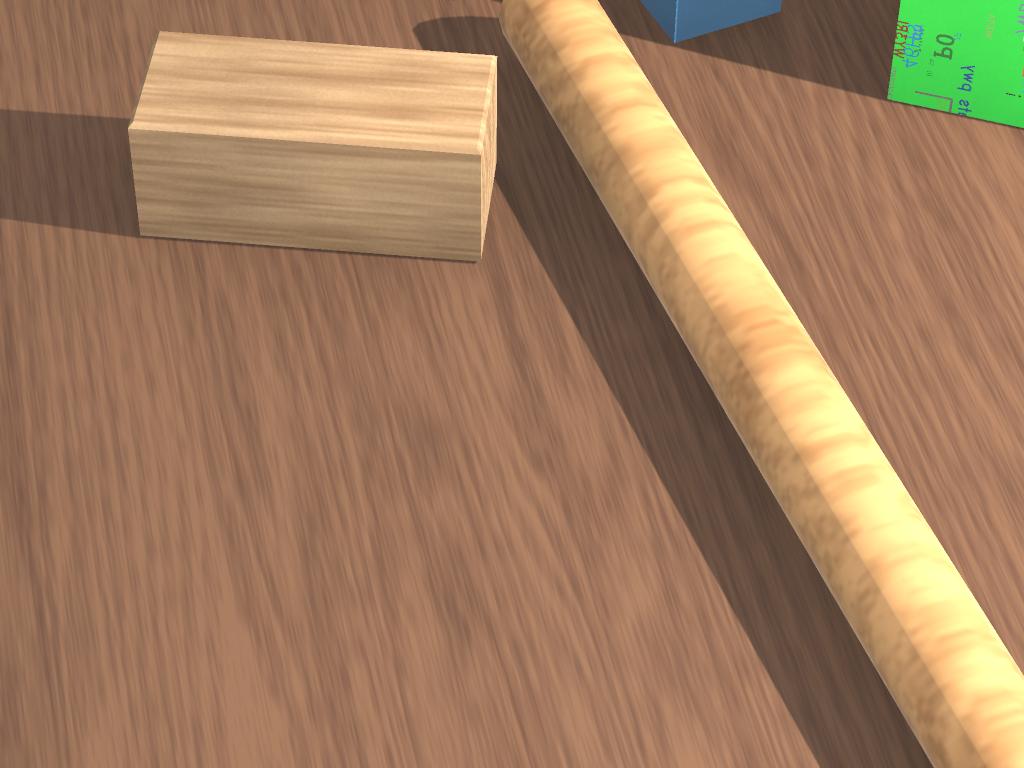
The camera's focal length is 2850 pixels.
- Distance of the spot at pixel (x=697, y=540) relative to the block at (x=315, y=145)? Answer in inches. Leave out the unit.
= 5.1
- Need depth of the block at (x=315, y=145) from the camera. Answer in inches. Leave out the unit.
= 26.0
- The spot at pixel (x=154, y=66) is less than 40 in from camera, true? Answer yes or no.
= yes
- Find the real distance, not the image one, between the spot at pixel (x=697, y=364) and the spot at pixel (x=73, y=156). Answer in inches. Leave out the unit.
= 6.7
